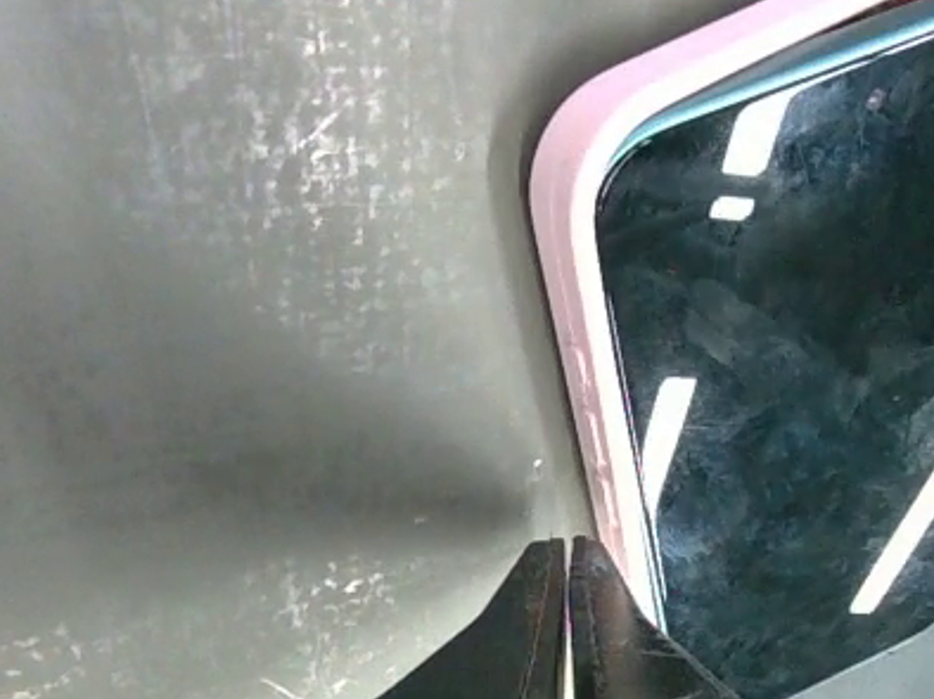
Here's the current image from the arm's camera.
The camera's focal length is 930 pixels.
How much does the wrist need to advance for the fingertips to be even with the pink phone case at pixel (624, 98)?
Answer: 20 millimeters.
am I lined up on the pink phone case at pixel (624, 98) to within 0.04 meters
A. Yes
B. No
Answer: B
